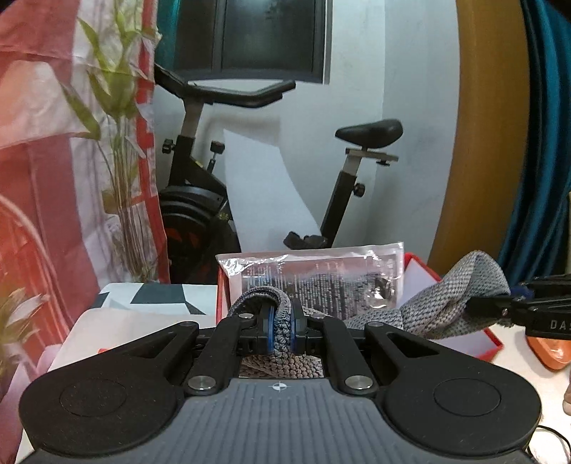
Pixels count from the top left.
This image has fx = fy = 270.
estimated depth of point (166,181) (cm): 91.9
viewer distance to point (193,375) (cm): 6.2
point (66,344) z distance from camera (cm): 32.2
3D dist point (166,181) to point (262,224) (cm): 41.7
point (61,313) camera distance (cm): 33.4
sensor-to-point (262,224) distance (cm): 108.5
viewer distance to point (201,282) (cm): 105.3
